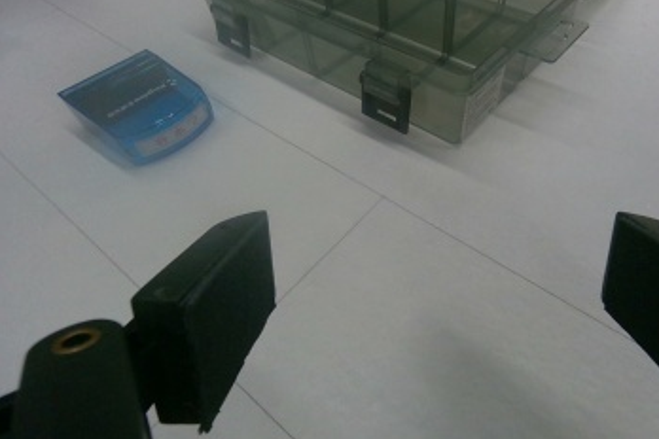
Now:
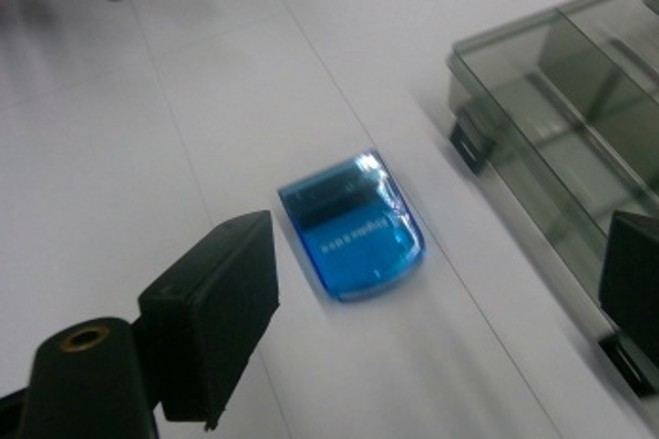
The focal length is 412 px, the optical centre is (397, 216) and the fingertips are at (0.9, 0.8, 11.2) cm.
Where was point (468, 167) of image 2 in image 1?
[242, 57]
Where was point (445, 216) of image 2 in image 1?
[229, 89]
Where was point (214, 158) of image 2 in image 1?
out of view
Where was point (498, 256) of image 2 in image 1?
[280, 99]
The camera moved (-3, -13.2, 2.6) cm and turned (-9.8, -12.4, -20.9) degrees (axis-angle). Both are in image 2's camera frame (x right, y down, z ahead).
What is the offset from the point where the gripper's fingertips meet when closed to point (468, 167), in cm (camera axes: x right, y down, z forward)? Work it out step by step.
In image 1: (242, 57)
Lens distortion: small
Corrected for the turn = (242, 57) rotated by (9.8, 12.4, 20.9) degrees = (408, -53)
Parallax in y = -53 - 167 = -220 px
Pixels from centre = -53 - 216 = -269 px
Depth = (focal length * move down - pixels from centre * move ahead) / parallax = (412 * (-13.2) - (-269) * 2.6) / (-220) = (-5438.4 - (-699.4)) / (-220) = -4739 / (-220) = 21.5 cm
Right of the camera = (x - centre x) * depth / focal length = (468 - 397) * 21.5 / 412 = 3.7 cm
Down from the camera = (y - centre y) * depth / focal length = (167 - 216) * 21.5 / 412 = -2.6 cm
From the fingertips = (right, down, depth) - fingertips = (3.7, -2.6, 21.5) - (0.9, 0.8, 11.2) = (2.8, -3.4, 10.3) cm
Would closing now pinch that exact spot? no
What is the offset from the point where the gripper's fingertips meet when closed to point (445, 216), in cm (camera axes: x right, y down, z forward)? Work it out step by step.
In image 1: (229, 89)
Lens distortion: small
Corrected for the turn = (229, 89) rotated by (9.8, 12.4, 20.9) degrees = (385, -22)
Parallax in y = -22 - 216 = -238 px
Pixels from centre = -22 - 216 = -238 px
Depth = (focal length * move down - pixels from centre * move ahead) / parallax = (412 * (-13.2) - (-238) * 2.6) / (-238) = (-5438.4 - (-618.8)) / (-238) = -4819.6 / (-238) = 20.3 cm
Right of the camera = (x - centre x) * depth / focal length = (445 - 397) * 20.3 / 412 = 2.4 cm
Down from the camera = (y - centre y) * depth / focal length = (216 - 216) * 20.3 / 412 = 0.0 cm
From the fingertips = (right, down, depth) - fingertips = (2.4, 0.0, 20.3) - (0.9, 0.8, 11.2) = (1.5, -0.8, 9.1) cm
Would closing now pinch that exact spot? no
